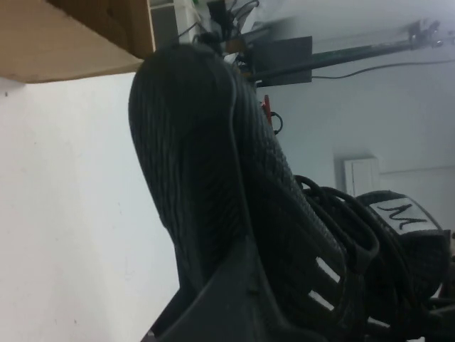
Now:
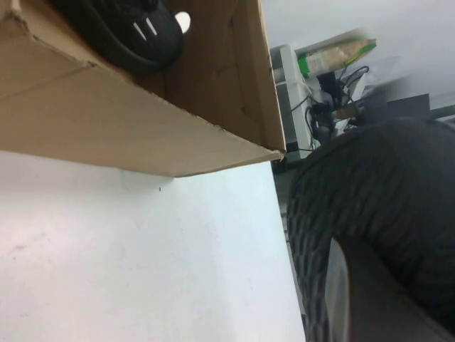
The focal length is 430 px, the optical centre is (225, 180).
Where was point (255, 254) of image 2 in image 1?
[126, 178]
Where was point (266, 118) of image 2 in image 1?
[135, 23]
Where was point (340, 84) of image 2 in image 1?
[231, 16]
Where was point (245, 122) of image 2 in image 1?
[111, 25]
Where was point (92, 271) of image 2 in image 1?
out of view
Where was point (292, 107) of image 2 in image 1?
[179, 33]
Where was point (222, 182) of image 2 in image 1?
[89, 97]
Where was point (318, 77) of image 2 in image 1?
[209, 4]
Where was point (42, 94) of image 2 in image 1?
out of view
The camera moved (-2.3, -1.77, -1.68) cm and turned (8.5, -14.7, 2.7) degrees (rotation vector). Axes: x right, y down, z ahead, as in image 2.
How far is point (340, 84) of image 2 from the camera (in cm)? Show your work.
Match in image 1: (231, 16)
Lens distortion: small
With the camera's turn undone = (231, 16) rotated by (-8.5, 14.7, -2.7) degrees = (335, 79)
Disparity in x = 335 − 340 = -5 px, too small to triangulate
Estimated depth ≈ 168.9 cm
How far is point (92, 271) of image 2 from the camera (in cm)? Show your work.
Match in image 1: out of view, so can't triangulate
Estimated depth ≈ 32.8 cm
